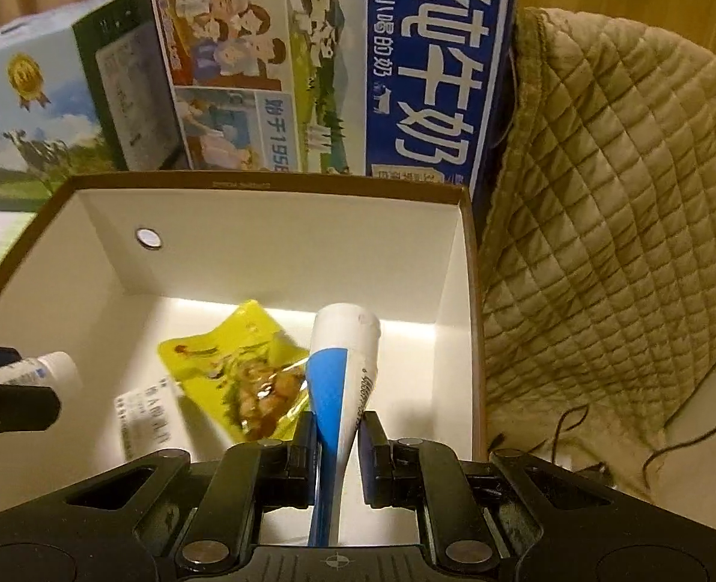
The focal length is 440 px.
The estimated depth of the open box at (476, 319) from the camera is 17.9 cm.
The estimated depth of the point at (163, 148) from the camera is 41.9 cm.
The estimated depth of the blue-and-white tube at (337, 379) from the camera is 13.5 cm.
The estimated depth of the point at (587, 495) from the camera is 6.8 cm.
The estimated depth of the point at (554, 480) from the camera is 7.5 cm.
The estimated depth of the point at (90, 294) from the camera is 27.6 cm.
